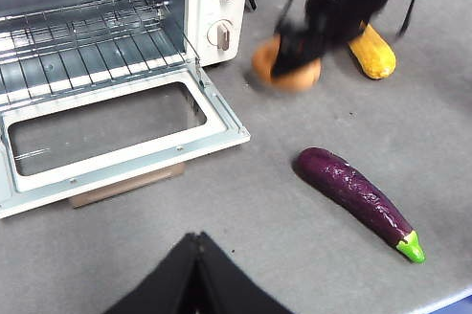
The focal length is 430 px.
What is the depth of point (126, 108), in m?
0.59
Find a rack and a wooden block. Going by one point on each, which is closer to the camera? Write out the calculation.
Rack: at (64, 50), depth ≈ 59.5 cm
Wooden block: at (96, 195), depth ≈ 48.7 cm
Depths: 48.7 < 59.5
Answer: wooden block
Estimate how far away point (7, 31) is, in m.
0.61
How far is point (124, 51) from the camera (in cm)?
60.2
